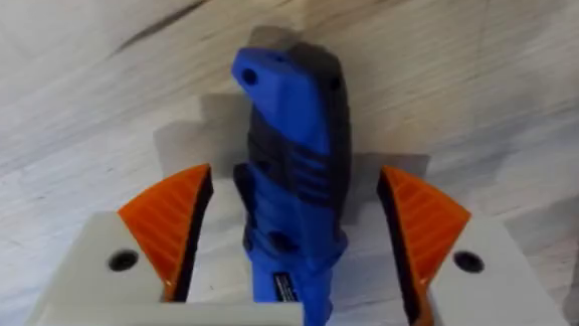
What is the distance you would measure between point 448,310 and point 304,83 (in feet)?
0.373

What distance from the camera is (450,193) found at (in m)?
0.213

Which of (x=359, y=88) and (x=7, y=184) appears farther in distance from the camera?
(x=7, y=184)

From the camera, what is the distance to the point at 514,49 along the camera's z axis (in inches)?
6.53

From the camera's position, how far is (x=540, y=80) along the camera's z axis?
17.3cm

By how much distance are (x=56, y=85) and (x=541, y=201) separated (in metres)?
0.270

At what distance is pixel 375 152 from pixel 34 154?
0.189 m

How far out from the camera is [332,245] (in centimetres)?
21.1

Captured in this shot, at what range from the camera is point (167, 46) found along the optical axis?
6.65 inches

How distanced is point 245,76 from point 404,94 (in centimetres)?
7.7

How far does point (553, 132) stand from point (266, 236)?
0.519ft

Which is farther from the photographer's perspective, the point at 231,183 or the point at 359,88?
the point at 231,183

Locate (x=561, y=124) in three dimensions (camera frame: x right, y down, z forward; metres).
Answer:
(0.137, -0.019, 0.186)

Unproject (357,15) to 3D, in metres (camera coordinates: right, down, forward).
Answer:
(0.029, -0.064, 0.159)

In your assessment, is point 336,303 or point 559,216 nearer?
point 559,216

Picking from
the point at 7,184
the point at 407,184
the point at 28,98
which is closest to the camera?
the point at 407,184

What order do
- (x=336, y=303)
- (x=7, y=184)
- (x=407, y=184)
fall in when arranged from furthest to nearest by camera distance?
(x=336, y=303) → (x=7, y=184) → (x=407, y=184)

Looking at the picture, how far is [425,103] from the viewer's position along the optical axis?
181 mm

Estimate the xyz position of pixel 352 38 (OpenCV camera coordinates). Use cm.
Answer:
(2.8, -5.6, 16.5)

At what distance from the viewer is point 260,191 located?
196 mm

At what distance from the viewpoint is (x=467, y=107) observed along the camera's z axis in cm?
18.2

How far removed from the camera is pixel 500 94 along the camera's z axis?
0.582ft

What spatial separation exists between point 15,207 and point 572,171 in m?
0.326
